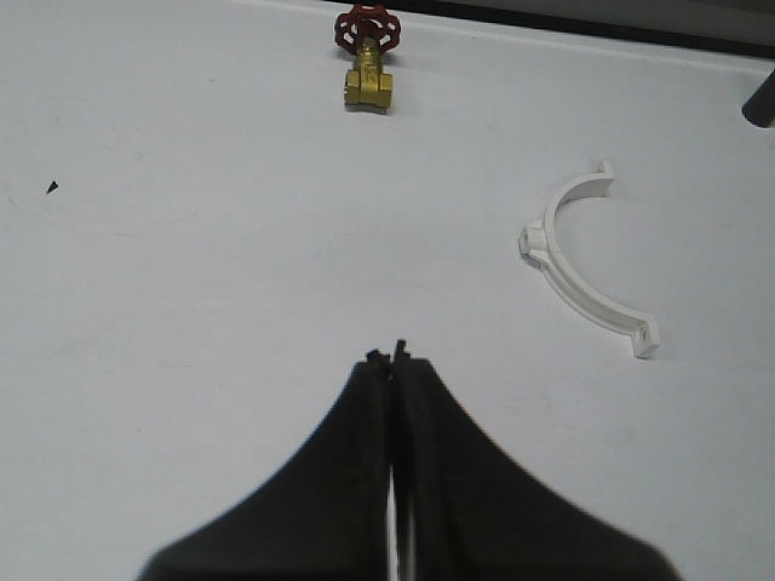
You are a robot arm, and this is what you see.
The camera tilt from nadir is 32°.
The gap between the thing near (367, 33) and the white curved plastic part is 0.139 m.
